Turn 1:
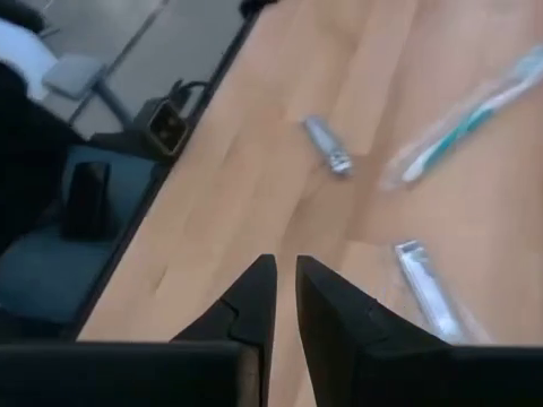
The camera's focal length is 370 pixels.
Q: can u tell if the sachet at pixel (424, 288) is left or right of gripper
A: Right
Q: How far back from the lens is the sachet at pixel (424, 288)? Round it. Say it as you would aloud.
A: Twenty-three centimetres
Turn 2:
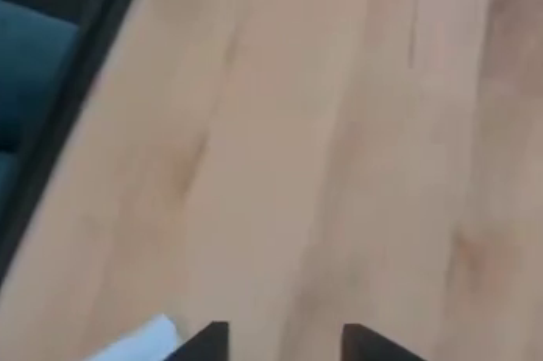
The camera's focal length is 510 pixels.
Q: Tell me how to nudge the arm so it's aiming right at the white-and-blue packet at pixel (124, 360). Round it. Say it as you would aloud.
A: Left five centimetres, down three centimetres
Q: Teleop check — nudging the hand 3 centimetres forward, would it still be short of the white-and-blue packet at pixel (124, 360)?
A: Yes
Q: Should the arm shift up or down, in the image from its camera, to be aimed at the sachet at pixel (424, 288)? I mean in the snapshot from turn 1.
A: Down
